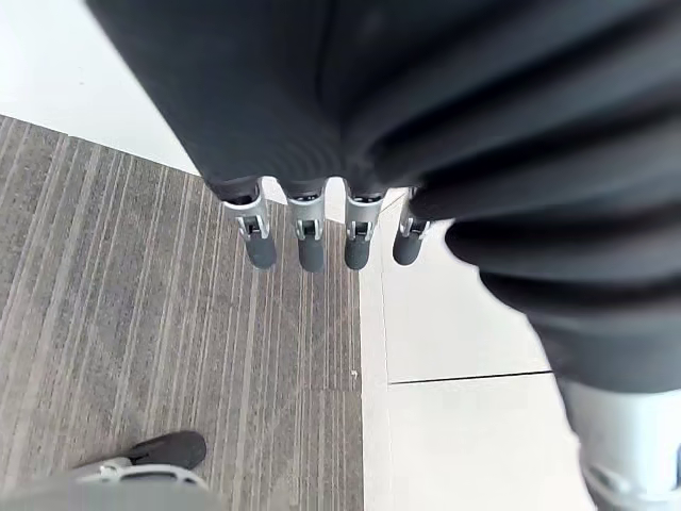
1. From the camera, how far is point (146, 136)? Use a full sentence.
Seen from the camera, point (146, 136) lies at a depth of 0.56 meters.
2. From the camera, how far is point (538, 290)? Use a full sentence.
Seen from the camera, point (538, 290) lies at a depth of 0.07 meters.
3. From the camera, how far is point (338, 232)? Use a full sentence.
Seen from the camera, point (338, 232) lies at a depth of 0.82 meters.
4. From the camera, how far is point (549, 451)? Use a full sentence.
Seen from the camera, point (549, 451) lies at a depth of 0.42 meters.
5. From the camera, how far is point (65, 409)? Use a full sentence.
Seen from the camera, point (65, 409) lies at a depth of 0.43 meters.
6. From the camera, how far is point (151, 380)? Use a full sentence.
Seen from the camera, point (151, 380) lies at a depth of 0.50 meters.
